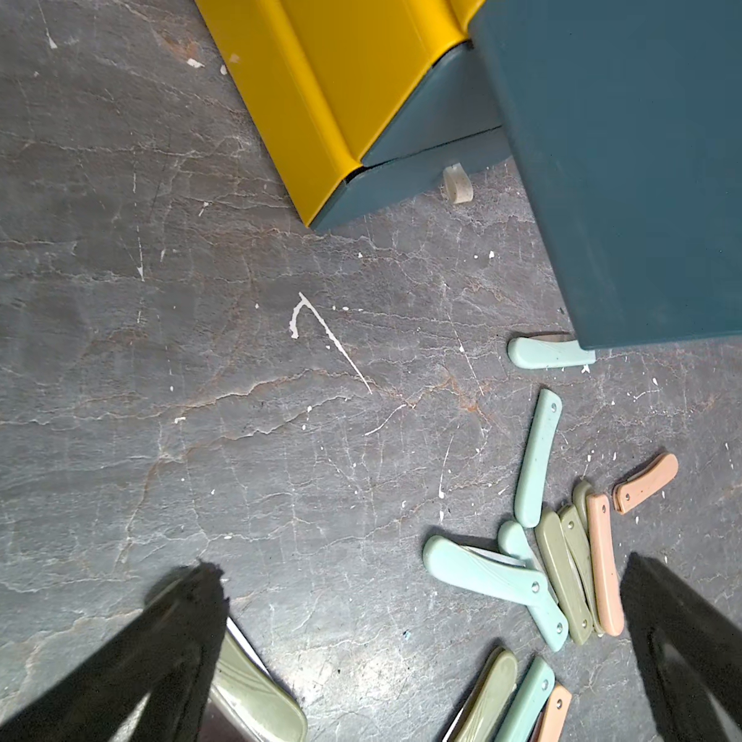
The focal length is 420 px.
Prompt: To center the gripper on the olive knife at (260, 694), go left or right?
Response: I'd say left.

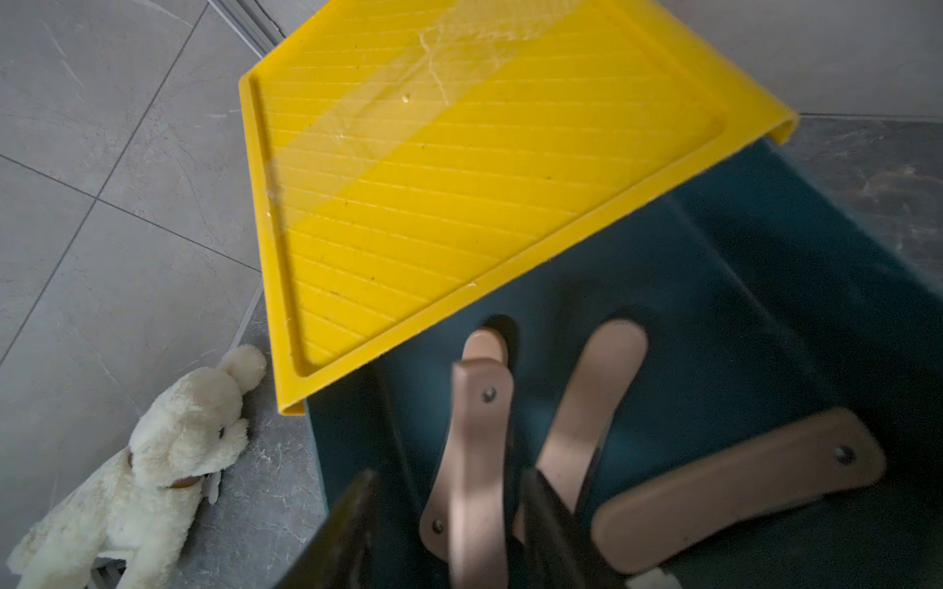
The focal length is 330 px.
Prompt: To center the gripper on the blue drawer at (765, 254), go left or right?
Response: I'd say right.

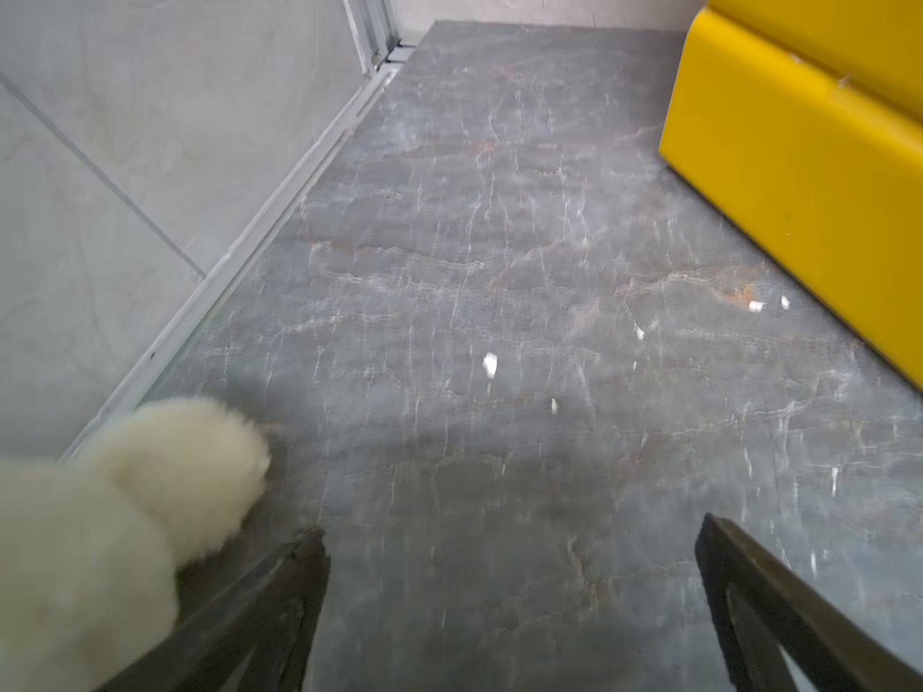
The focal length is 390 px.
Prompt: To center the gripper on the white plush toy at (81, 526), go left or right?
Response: I'd say left.

